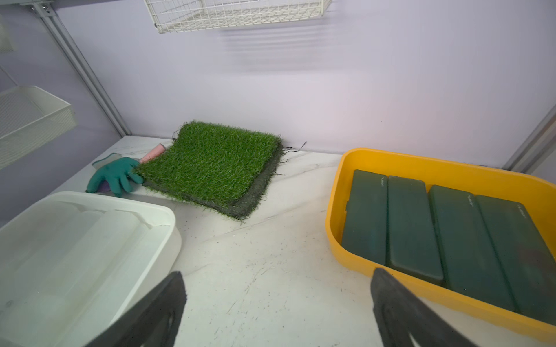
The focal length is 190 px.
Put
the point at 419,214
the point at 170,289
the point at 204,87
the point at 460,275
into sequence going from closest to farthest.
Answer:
the point at 170,289, the point at 460,275, the point at 419,214, the point at 204,87

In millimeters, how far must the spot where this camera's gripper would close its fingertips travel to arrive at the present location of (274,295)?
256

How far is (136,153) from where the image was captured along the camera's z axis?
63.8 cm

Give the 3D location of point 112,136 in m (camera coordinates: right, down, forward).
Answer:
(-0.609, -0.117, 0.730)

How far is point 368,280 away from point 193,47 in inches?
23.82

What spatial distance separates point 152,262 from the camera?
0.293 m

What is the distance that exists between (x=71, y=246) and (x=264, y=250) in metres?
0.364

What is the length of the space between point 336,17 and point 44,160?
84.8 cm

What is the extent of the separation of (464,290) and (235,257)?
0.344m

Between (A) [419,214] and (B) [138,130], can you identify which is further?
(B) [138,130]

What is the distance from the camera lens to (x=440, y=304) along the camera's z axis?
28.1 cm

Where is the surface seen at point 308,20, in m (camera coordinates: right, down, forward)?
(0.069, -0.280, 0.393)

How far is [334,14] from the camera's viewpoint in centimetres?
37.5

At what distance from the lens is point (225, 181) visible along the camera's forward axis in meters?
0.474

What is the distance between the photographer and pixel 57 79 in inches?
22.51

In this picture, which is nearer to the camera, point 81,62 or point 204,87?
point 204,87

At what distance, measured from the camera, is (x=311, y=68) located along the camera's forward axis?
44.8 centimetres

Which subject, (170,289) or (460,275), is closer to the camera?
(170,289)

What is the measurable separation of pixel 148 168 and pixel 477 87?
777 mm

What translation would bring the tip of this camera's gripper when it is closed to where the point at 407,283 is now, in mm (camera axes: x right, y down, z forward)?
(170, 85, 153)

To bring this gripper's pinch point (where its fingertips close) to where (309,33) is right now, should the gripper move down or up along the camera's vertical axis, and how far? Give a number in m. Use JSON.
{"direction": "up", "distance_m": 0.315}

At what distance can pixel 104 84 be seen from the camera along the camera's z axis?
2.150 feet

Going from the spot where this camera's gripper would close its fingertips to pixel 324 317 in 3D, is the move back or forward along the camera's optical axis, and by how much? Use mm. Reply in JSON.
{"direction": "forward", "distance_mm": 189}

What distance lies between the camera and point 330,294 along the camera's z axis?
30.5 cm

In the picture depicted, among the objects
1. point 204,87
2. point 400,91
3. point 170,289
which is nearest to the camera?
point 170,289

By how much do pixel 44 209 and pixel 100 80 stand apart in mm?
433

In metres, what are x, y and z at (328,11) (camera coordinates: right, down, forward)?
(0.105, -0.284, 0.375)
